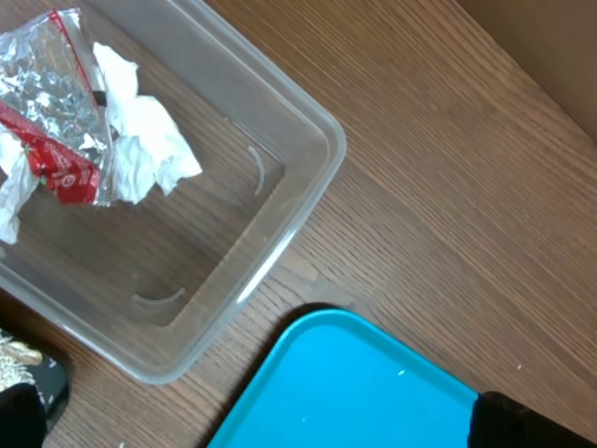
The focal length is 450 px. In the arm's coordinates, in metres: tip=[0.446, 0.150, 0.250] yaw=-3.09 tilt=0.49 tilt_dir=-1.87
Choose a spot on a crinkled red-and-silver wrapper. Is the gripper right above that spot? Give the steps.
Crinkled red-and-silver wrapper: pixel (31, 68)
Spot straight below the gripper: (196, 293)
Error right in the image ≈ -0.105 m
Error up in the image ≈ 0.143 m
Image right, in the arm's axes = (cos(yaw), sin(yaw)) = (cos(-3.09), sin(-3.09)) = (-0.999, -0.052)
Image up, in the arm's axes = (-sin(yaw), cos(yaw)) = (0.052, -0.999)
Move = error right × image right + error up × image up = -0.105 × (-0.999, -0.052) + 0.143 × (0.052, -0.999) = (0.112, -0.137) m
New position = tip + move = (0.446, 0.150) + (0.112, -0.137) = (0.558, 0.013) m
Distance to move = √(0.112² + (-0.137)²) = 0.177 m
Lined up (within 0.02 m)? 0.177 ≥ 0.02, so no
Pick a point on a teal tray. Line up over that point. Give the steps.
Teal tray: pixel (344, 426)
Spot straight below the gripper: (196, 293)
Error right in the image ≈ 0.122 m
Error up in the image ≈ -0.108 m
Image right, in the arm's axes = (cos(yaw), sin(yaw)) = (cos(-3.09), sin(-3.09)) = (-0.999, -0.052)
Image up, in the arm's axes = (-sin(yaw), cos(yaw)) = (0.052, -0.999)
Move = error right × image right + error up × image up = 0.122 × (-0.999, -0.052) + (-0.108) × (0.052, -0.999) = (-0.127, 0.102) m
New position = tip + move = (0.446, 0.150) + (-0.127, 0.102) = (0.319, 0.252) m
Distance to move = √((-0.127)² + 0.102²) = 0.163 m
Lined up to begin with (within 0.02 m)? 0.163 ≥ 0.02, so no
